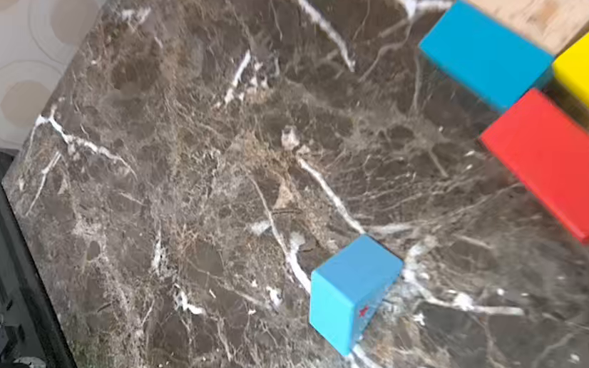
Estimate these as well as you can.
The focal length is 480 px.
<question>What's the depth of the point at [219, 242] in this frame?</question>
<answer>~12.5in</answer>
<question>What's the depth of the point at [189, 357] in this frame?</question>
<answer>~12.1in</answer>
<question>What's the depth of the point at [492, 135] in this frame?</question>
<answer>~9.0in</answer>
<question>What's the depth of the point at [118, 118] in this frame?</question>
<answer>~16.4in</answer>
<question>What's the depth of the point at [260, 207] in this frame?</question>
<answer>~12.1in</answer>
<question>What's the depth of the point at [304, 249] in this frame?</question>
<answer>~11.1in</answer>
